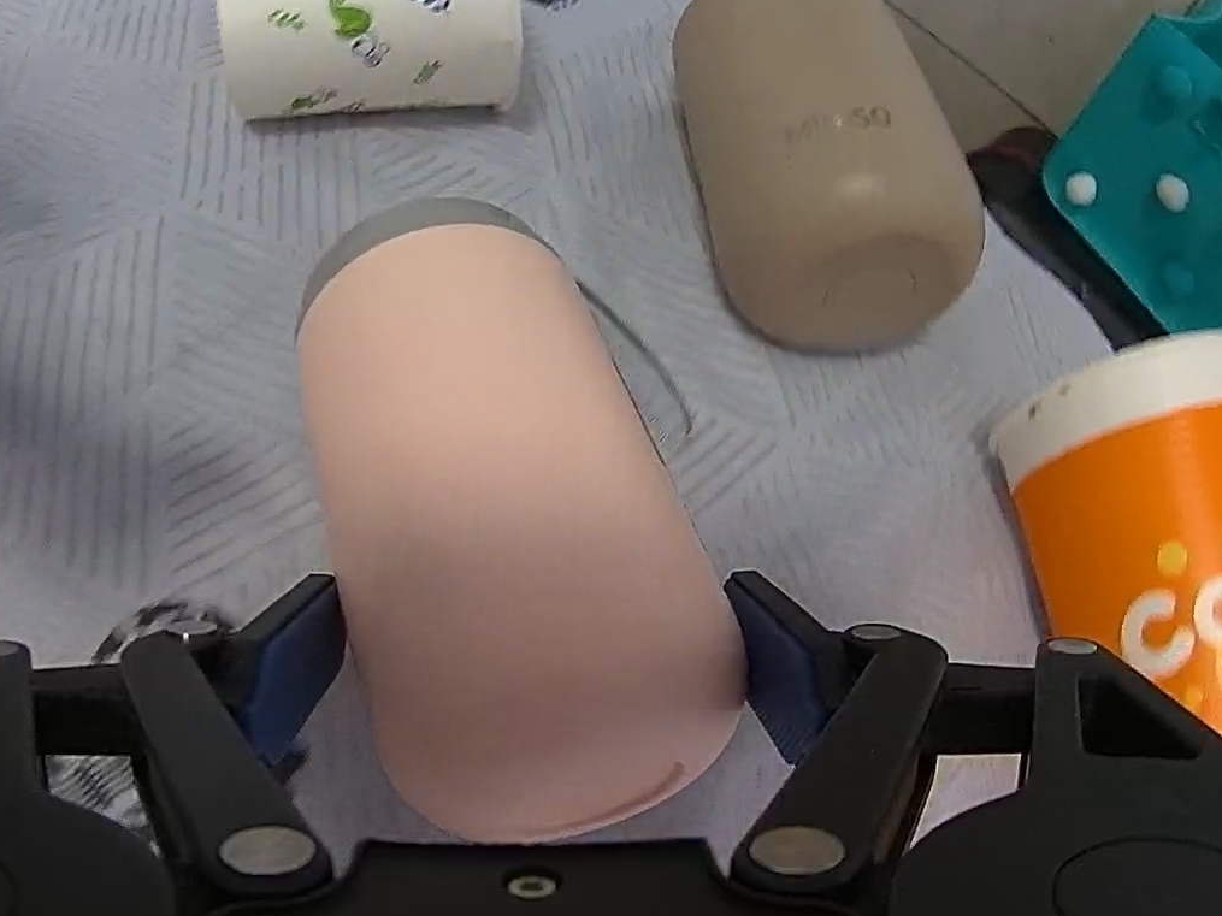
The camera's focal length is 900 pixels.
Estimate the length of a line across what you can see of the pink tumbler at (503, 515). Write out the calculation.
Physical size ≈ 5.0 cm
Edge pixels: (333, 560), (666, 473)
Apparent size = √((666 - 333)² + (560 - 473)²) = 344 px
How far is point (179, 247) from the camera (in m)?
0.226
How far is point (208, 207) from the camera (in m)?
0.234
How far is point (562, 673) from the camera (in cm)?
10.7
